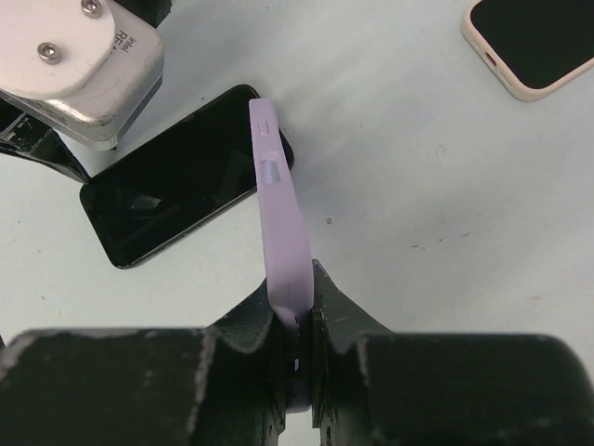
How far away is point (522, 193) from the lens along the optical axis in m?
0.224

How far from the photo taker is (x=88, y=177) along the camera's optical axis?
0.253 metres

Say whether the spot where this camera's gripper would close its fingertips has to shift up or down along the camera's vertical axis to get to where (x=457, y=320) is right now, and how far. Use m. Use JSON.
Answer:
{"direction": "down", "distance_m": 0.041}

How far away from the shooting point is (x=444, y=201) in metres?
0.231

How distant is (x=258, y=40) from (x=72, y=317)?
0.240m

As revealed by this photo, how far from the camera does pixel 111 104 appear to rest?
112mm

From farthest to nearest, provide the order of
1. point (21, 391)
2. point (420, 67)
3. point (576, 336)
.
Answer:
point (420, 67) → point (576, 336) → point (21, 391)

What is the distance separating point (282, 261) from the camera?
0.094 metres

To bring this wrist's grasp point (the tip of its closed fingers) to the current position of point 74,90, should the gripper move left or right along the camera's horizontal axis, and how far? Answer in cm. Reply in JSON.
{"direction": "left", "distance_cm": 6.6}

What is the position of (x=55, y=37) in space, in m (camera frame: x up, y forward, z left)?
(0.054, 0.104, 0.071)

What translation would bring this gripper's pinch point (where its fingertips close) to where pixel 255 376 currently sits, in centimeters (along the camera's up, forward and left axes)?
(-0.8, -9.0, 0.6)

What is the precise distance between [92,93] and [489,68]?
0.233m

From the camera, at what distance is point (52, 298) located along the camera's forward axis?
26.3 cm

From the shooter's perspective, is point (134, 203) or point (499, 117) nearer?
point (499, 117)

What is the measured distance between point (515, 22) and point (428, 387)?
0.270m

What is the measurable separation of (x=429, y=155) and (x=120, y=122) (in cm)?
18.3

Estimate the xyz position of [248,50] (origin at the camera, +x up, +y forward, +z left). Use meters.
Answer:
(0.126, 0.261, 0.038)

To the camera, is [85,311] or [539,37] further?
[85,311]

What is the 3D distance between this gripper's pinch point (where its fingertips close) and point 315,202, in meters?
0.099

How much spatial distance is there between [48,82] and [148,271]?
171 mm

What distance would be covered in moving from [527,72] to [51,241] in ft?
1.134

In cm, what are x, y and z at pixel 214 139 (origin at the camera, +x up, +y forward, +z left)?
(5.9, 25.0, 5.9)

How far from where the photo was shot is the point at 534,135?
22.7cm

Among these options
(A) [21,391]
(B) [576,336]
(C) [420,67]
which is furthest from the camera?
(C) [420,67]

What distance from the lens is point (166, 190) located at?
0.251 m

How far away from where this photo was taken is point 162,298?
251mm

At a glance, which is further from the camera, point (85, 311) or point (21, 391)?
point (85, 311)
